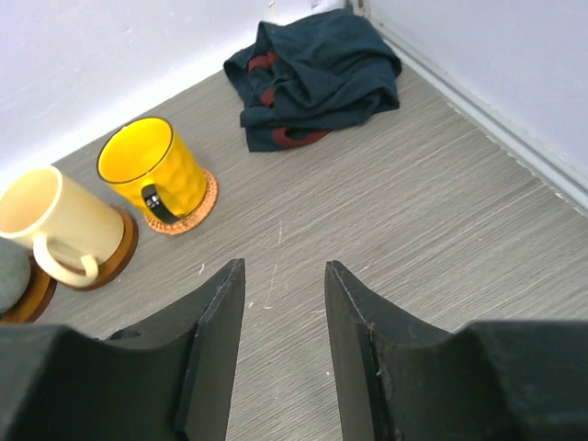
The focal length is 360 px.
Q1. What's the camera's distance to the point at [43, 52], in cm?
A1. 45.5 centimeters

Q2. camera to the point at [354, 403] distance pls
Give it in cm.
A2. 8.5 centimeters

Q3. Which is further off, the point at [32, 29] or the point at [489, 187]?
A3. The point at [32, 29]

